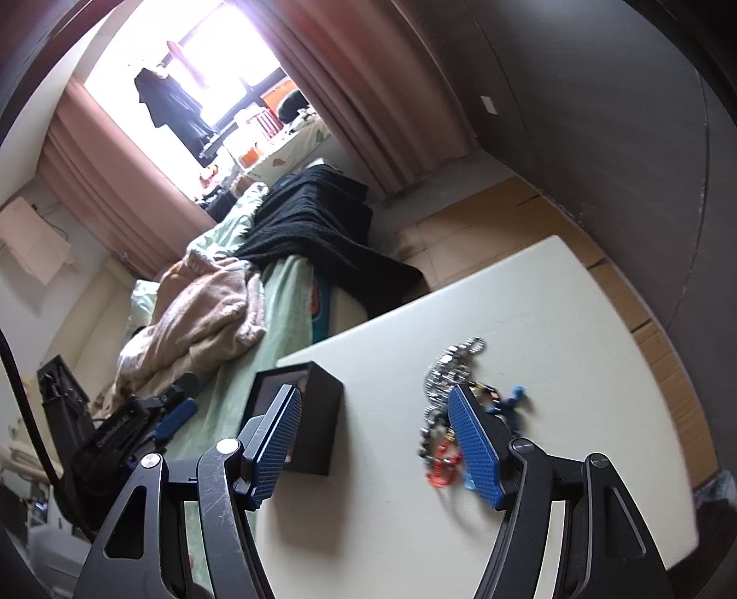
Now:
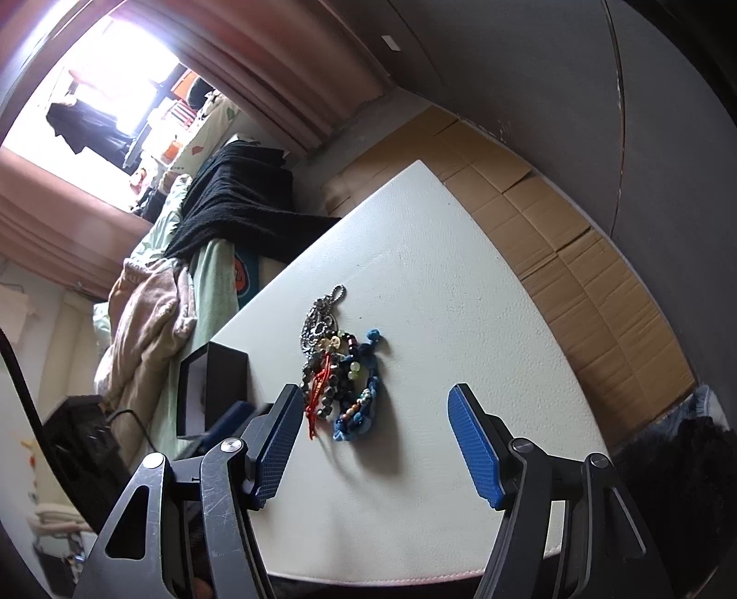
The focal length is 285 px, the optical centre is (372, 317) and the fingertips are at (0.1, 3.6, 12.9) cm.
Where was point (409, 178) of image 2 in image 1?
[548, 250]
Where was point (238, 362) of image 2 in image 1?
[333, 390]
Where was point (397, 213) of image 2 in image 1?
[538, 281]
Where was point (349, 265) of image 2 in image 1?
[488, 320]
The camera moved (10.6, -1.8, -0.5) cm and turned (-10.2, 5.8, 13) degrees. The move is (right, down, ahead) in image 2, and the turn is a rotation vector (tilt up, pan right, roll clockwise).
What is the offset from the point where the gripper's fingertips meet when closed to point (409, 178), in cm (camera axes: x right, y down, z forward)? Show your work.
In image 1: (548, 250)
Lens distortion: too large to triangulate
Estimated depth ~ 27.0 cm
Right of the camera ~ 3.8 cm
Down from the camera ~ -14.4 cm
From the fingertips = (right, down, depth) - fingertips = (3.8, -14.4, 27.0) - (0.1, 3.6, 12.9) = (3.7, -18.0, 14.1) cm
Would closing now pinch that exact spot? no
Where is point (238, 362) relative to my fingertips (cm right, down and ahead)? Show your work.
In image 1: (333, 390)
Lens distortion: too large to triangulate
Estimated depth ~ 32.7 cm
Right of the camera ~ -16.8 cm
Down from the camera ~ 5.7 cm
From the fingertips = (right, down, depth) - fingertips = (-16.8, 5.7, 32.7) - (0.1, 3.6, 12.9) = (-16.9, 2.1, 19.8) cm
Would closing now pinch that exact spot? no
